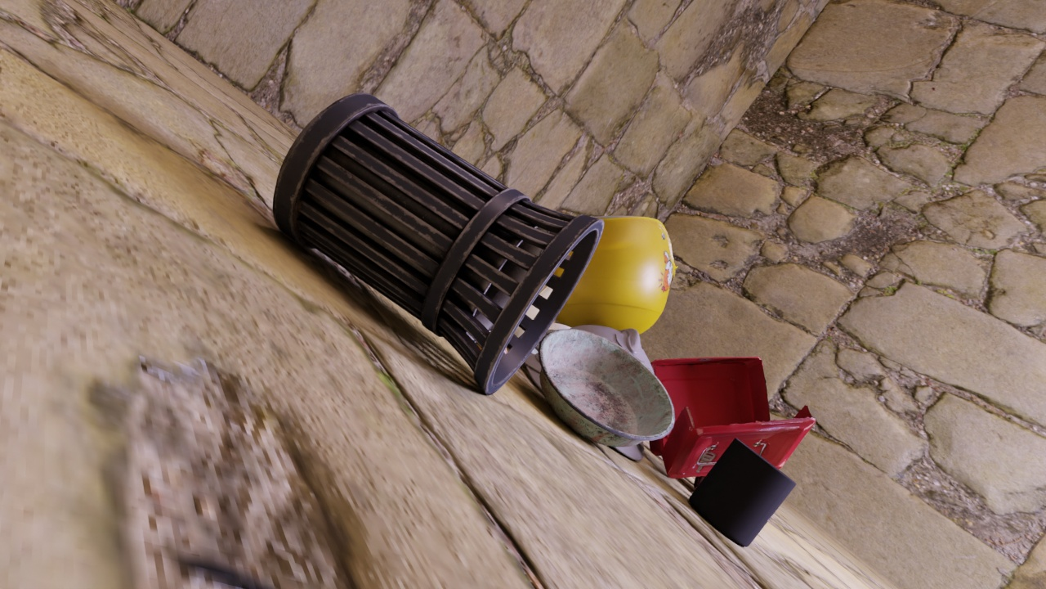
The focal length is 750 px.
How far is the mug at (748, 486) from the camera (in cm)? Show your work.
Edge pixels: (766, 460), (713, 527)
Physical size ≈ 9.5 cm
Apparent size = sqrt((766 - 713)^2 + (527 - 460)^2) = 85 px
Distance = focal length * physical size / apparent size = 750 * 9.5 / 85 = 83.8 cm
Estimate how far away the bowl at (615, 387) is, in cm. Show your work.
Edge pixels: (542, 338), (660, 439)
Physical size ≈ 15.9 cm
Apparent size = sqrt((660 - 542)^2 + (439 - 338)^2) = 155 px
Distance = focal length * physical size / apparent size = 750 * 15.9 / 155 = 76.9 cm
